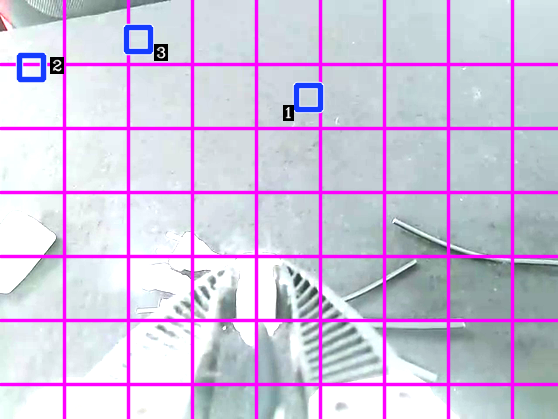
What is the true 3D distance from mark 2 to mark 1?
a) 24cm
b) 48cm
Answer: a) 24cm
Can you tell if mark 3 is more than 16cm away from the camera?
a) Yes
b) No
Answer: a) Yes
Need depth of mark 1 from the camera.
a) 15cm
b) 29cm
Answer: b) 29cm
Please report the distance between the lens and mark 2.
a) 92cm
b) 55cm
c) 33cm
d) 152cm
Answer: c) 33cm
